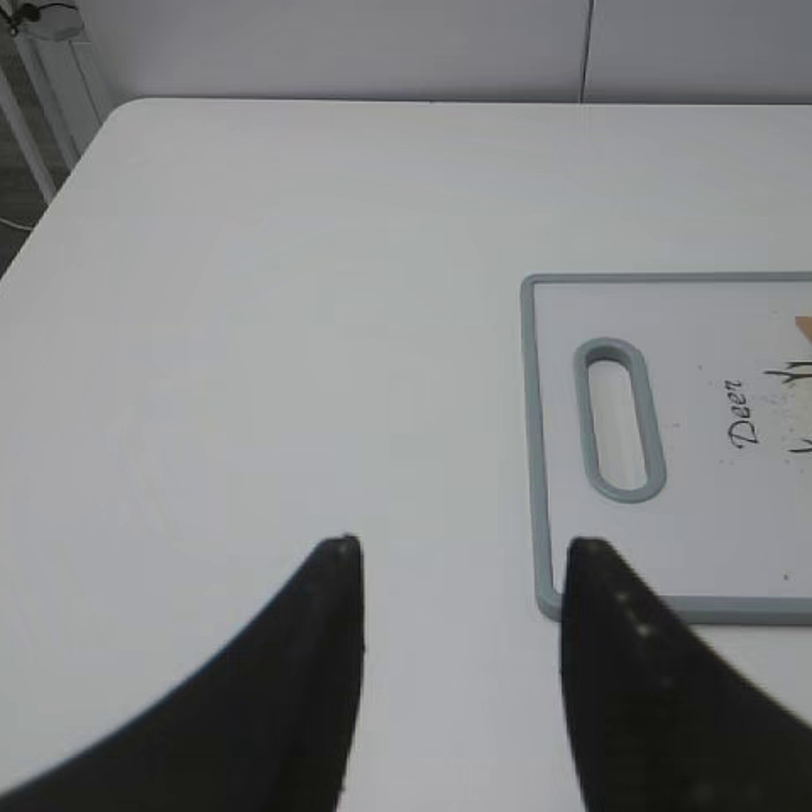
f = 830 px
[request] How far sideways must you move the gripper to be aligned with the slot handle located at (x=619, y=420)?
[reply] right: 0.087 m
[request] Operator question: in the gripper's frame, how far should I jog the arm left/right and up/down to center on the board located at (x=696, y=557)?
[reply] right: 0.110 m, down: 0.136 m
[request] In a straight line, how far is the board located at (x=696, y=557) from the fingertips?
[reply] 0.288 m
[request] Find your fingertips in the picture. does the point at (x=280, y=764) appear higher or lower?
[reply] lower
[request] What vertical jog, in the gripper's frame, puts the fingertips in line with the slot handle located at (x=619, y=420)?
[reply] down: 0.100 m
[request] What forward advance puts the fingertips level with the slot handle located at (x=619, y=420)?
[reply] 0.303 m
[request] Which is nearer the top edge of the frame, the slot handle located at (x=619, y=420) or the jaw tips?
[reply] the slot handle located at (x=619, y=420)
